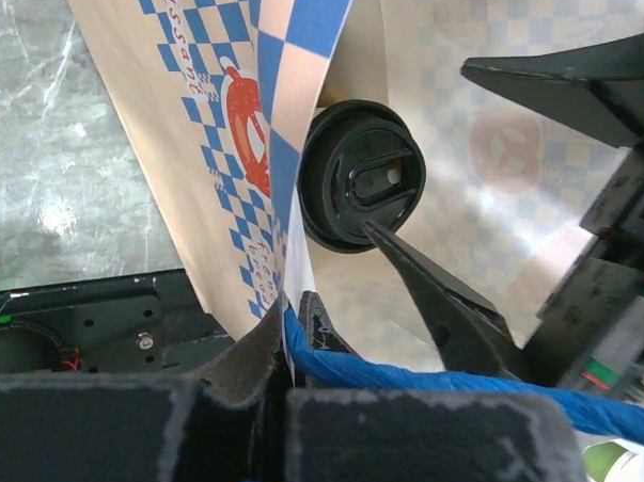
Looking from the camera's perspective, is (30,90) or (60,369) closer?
(30,90)

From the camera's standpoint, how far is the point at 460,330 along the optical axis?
0.157 metres

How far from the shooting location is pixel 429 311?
174 mm

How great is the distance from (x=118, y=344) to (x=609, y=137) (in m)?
0.333

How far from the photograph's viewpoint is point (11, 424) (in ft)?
0.104

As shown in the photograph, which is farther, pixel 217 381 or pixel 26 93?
pixel 26 93

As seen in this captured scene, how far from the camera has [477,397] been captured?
1.32 inches

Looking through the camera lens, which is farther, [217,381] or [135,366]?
[135,366]

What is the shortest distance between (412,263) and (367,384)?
0.112 metres

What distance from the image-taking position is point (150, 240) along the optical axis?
33.5cm

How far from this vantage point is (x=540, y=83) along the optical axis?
171 millimetres

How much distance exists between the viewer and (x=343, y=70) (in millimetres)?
280

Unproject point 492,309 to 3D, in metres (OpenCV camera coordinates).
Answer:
(0.063, 0.025, 0.169)

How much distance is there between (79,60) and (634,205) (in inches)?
11.63

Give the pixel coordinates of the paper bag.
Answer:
(190, 146)

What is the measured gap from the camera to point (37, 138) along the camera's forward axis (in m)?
0.278

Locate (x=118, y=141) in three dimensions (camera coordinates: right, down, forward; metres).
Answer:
(-0.134, -0.066, 0.302)

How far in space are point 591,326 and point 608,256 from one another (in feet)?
0.165
